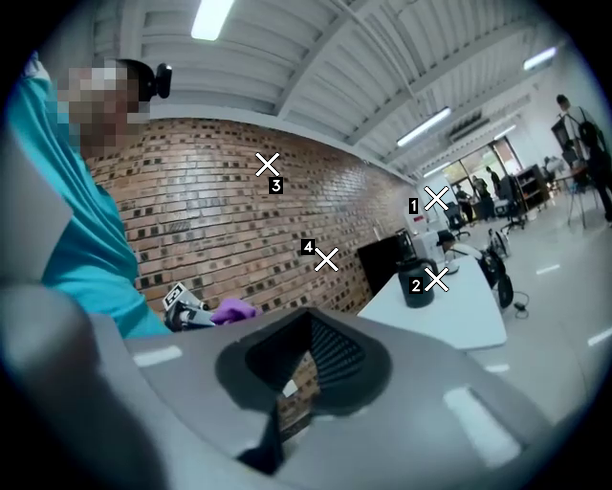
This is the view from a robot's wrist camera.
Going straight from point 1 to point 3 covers six hundred fourteen centimetres.
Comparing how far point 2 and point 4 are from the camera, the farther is point 4.
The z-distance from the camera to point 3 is one hundred seven centimetres.
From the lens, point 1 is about four hundred twenty-seven centimetres away.
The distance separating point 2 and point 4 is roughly seventy-six centimetres.
